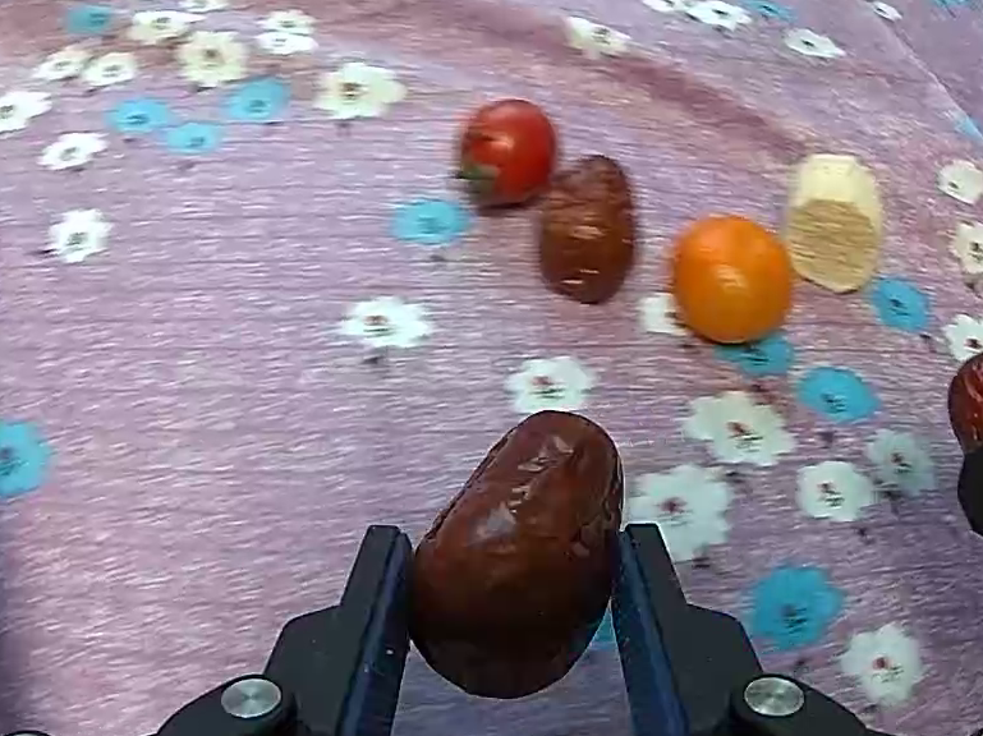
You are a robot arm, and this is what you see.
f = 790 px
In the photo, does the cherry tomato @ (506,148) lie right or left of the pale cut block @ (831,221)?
left
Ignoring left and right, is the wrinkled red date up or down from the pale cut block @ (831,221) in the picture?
down
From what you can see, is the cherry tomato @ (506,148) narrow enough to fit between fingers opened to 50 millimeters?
Yes
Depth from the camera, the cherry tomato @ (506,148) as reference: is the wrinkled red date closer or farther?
closer
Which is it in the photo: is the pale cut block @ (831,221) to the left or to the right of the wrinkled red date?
right
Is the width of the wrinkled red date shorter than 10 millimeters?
No
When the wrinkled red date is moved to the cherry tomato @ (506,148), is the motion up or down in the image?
up
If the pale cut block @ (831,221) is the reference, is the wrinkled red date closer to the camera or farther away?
closer
